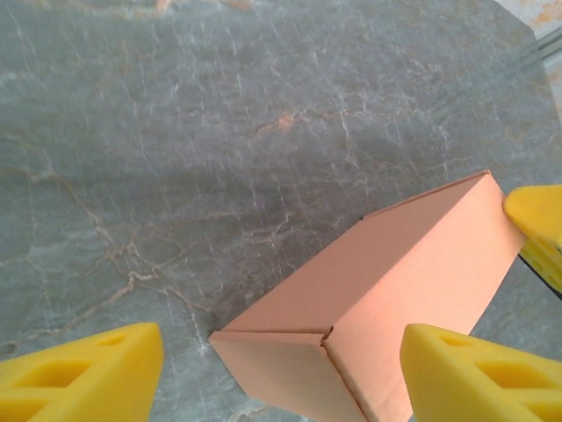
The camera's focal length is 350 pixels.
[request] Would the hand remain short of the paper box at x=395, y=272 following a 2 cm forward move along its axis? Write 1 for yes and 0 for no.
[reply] 1
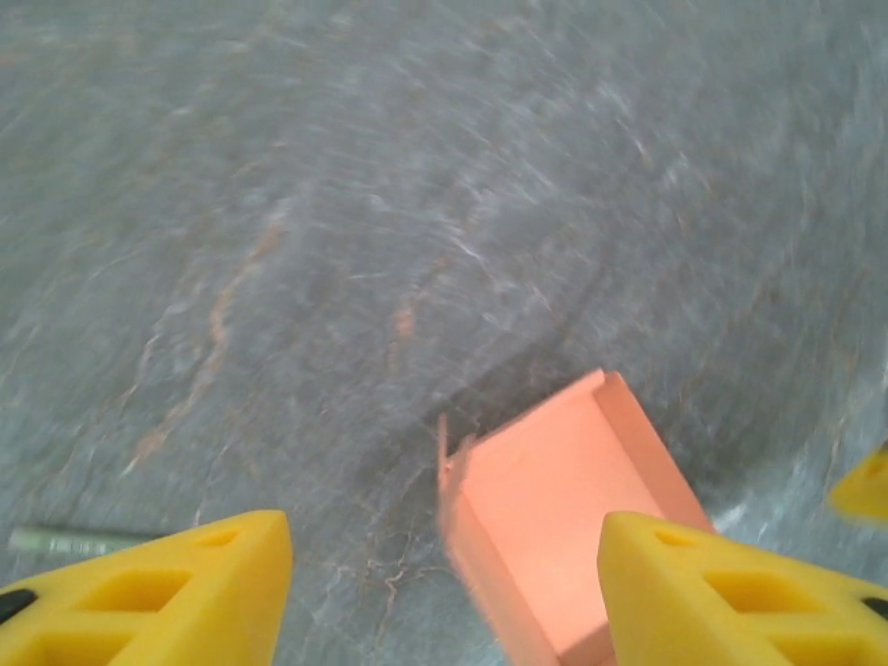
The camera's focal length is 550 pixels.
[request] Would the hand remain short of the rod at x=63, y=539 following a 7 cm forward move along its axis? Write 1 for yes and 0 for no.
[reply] 1
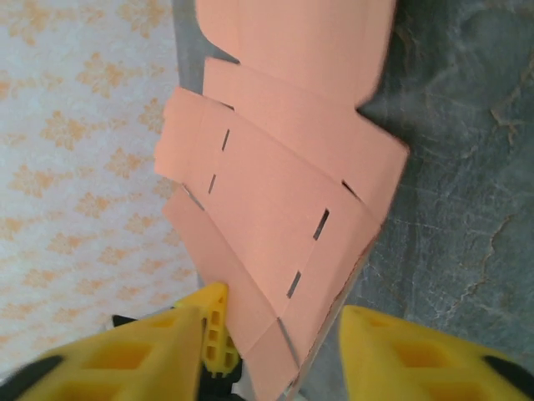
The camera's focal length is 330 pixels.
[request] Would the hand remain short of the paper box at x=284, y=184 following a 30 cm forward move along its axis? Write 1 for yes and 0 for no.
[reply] 0
